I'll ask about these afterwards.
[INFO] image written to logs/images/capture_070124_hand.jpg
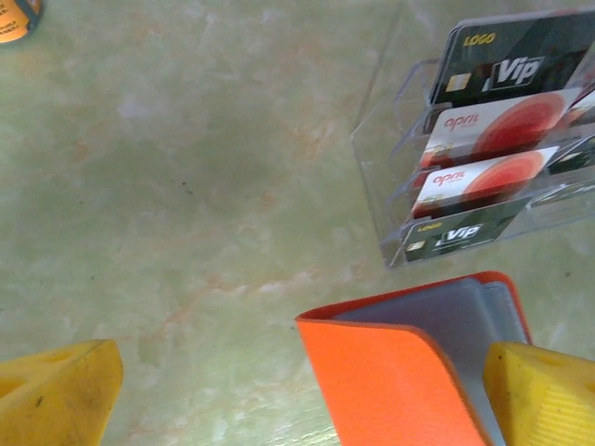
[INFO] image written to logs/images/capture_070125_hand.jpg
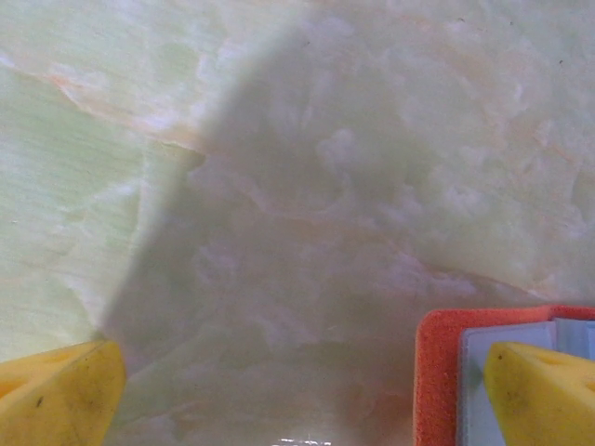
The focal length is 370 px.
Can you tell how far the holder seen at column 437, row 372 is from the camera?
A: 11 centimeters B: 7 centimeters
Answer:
A
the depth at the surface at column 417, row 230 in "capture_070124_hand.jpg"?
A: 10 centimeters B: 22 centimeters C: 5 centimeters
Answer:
B
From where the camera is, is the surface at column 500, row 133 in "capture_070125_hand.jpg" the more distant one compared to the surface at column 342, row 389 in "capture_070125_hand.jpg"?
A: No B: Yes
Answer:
B
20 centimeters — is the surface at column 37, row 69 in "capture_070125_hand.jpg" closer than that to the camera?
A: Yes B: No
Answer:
A
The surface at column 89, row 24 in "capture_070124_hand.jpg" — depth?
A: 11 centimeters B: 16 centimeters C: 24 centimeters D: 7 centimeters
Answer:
C
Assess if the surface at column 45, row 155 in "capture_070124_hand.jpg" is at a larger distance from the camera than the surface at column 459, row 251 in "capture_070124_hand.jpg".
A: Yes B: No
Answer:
B
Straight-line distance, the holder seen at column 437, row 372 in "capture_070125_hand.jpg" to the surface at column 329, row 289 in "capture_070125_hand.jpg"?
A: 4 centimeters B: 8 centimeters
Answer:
A
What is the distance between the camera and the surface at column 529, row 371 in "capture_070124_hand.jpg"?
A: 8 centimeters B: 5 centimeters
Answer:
A
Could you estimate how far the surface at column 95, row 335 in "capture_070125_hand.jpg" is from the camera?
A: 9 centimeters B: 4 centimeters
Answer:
A
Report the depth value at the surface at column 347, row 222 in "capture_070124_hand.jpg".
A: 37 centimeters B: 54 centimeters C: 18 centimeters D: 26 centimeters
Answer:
D
